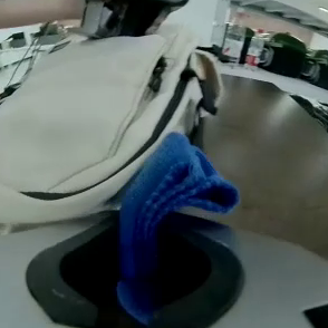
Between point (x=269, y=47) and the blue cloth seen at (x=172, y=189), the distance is forty-six inches.
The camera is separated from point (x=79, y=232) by three inches.
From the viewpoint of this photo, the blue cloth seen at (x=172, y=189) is three inches away.
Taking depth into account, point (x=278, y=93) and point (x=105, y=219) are twenty-six inches apart.
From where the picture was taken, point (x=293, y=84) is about thirty-two inches away.
